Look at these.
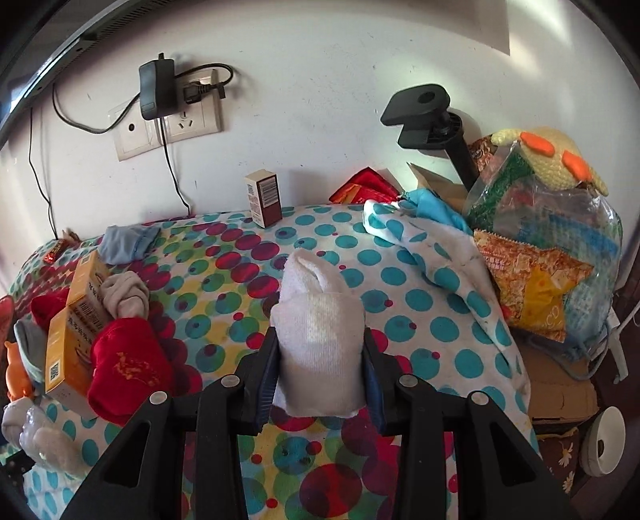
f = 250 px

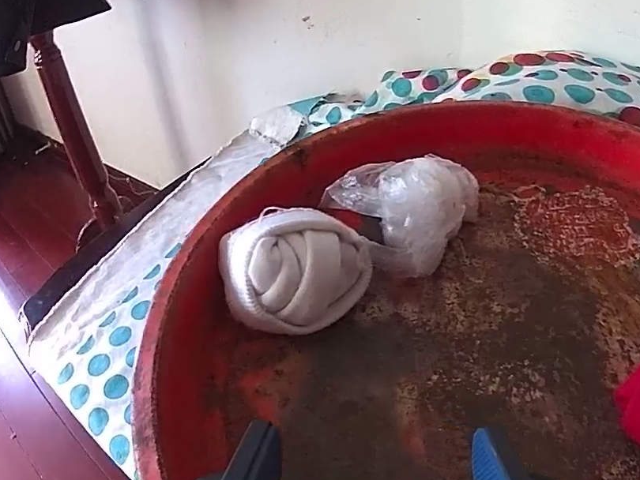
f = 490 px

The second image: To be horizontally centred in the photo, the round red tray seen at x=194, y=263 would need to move right.
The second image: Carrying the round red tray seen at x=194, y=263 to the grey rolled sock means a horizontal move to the right in the frame.
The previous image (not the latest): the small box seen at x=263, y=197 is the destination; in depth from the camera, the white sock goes farther
